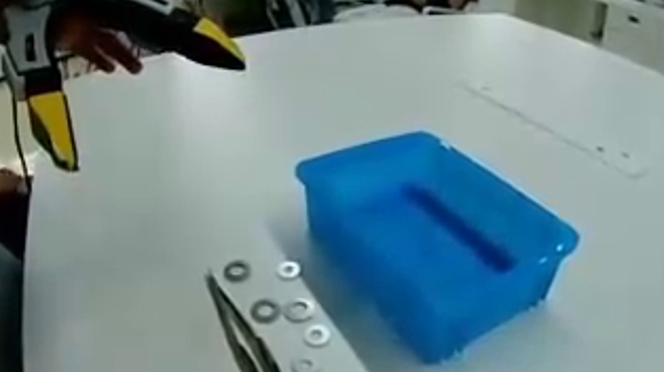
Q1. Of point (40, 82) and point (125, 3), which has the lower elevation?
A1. Point (40, 82)

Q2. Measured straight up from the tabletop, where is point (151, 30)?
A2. 15.8cm

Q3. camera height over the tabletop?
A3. 21.1cm

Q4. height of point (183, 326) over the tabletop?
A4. 0.0cm

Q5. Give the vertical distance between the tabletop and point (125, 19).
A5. 16.7cm

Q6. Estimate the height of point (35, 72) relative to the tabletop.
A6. 15.3cm

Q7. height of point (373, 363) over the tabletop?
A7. 0.0cm

